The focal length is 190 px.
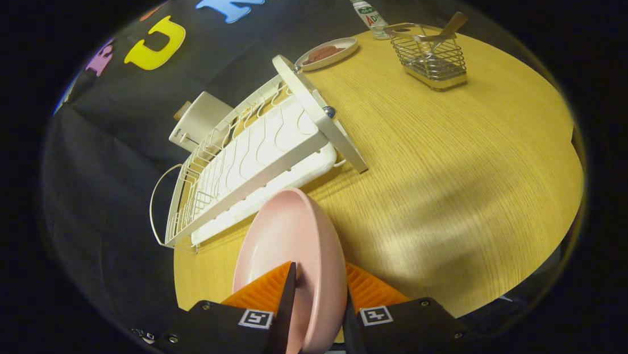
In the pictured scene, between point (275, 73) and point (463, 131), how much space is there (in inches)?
28.08

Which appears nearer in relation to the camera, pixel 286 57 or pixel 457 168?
pixel 457 168

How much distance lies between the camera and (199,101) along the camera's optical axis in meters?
0.426

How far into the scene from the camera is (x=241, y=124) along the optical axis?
0.492m

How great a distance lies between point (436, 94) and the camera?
0.178m

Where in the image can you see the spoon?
(448, 28)

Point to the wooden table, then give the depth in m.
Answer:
(445, 165), 0.134 m

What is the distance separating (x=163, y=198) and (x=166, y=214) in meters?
0.091

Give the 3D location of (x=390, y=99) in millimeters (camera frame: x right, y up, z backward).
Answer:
(104, 125, -221)

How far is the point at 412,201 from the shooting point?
13.8 centimetres

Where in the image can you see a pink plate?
(292,246)

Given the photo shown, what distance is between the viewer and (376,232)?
14.2 cm

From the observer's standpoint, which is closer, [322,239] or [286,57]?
[322,239]

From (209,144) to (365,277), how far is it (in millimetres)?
504

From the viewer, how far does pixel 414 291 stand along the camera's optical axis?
95 millimetres

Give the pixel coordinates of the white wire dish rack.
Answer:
(252, 160)

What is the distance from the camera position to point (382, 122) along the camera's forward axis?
0.677ft

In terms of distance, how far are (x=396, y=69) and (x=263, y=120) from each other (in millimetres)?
304

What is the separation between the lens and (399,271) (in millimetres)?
112

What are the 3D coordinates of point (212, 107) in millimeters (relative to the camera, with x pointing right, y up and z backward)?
(-306, 248, -468)

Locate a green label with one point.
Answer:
(369, 16)

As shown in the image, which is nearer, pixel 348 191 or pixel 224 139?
pixel 348 191

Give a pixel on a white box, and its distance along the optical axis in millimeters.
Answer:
(198, 123), 400 millimeters
